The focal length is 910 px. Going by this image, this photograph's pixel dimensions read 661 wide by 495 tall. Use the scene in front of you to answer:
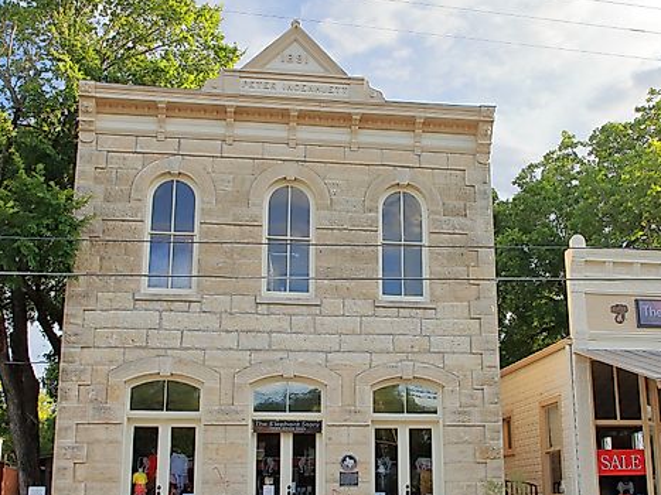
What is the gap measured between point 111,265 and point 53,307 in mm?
4227

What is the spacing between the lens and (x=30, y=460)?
20686mm

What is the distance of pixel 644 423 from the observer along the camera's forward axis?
59.6 feet

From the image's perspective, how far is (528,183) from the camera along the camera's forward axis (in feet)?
96.0

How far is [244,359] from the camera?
17.8 metres

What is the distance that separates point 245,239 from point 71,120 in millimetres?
6071

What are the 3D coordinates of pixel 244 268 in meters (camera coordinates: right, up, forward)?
(-1.72, -0.42, 18.36)

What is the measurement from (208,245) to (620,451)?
9.35 meters

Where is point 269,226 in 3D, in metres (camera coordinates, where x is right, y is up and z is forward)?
(-1.25, 0.42, 18.93)

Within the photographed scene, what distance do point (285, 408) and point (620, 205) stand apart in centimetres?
1298

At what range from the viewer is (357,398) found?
1774cm

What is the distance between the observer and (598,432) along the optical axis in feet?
59.4

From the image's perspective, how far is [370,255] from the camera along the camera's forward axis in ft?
61.4

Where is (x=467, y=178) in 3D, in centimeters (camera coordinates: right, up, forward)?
(294, 147, 1945)

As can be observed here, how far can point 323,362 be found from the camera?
17.9 metres

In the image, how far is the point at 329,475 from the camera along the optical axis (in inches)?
684

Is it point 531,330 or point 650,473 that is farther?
point 531,330

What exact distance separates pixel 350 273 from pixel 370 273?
0.41 meters

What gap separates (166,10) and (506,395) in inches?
511

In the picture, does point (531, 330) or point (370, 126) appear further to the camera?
point (531, 330)
